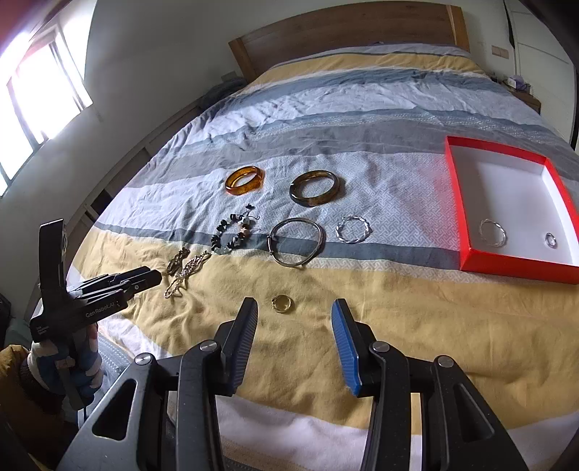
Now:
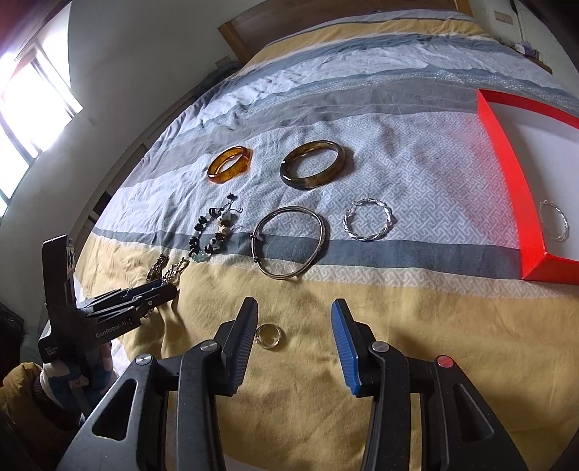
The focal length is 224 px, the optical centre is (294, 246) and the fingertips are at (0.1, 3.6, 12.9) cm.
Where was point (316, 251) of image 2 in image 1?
[316, 249]
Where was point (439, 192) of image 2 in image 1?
[403, 213]
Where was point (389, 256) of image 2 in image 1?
[365, 253]
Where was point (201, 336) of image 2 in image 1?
[228, 306]
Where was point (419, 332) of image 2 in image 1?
[384, 297]
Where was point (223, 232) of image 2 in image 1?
[244, 233]
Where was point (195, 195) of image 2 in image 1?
[214, 203]
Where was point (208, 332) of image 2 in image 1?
[234, 302]
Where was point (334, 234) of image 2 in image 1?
[328, 238]
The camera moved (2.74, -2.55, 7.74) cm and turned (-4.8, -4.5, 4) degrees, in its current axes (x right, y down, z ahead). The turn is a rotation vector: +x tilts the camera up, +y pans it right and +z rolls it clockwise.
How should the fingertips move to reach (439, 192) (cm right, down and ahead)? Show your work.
In image 1: (403, 213)
Lens distortion: too large to triangulate
Depth by eye: about 14.9 cm
Right of the camera: about 11.6 cm
Down from the camera: about -4.3 cm
From the fingertips = (right, down, depth) - fingertips = (11.6, -4.3, 14.9) - (0.1, 3.6, 12.9) = (11.5, -7.9, 2.0) cm
Between the fingers? no
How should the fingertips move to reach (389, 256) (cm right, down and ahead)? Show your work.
In image 1: (365, 253)
Lens distortion: small
Without the rotation = (365, 253) rotated by (4.8, 4.5, -4) degrees = (385, 228)
Parallax in y = 228 - 256 = -28 px
Pixels from centre = 228 - 246 = -18 px
Depth = (focal length * move down - pixels from centre * move ahead) / parallax = (224 * (-2.55) - (-18) * 7.74) / (-28) = (-571.2 - (-139.32)) / (-28) = -431.88 / (-28) = 15.4 cm
Right of the camera: about 7.0 cm
Down from the camera: about 0.7 cm
From the fingertips = (right, down, depth) - fingertips = (7.0, 0.7, 15.4) - (0.1, 3.6, 12.9) = (6.9, -2.9, 2.5) cm
Between the fingers? no
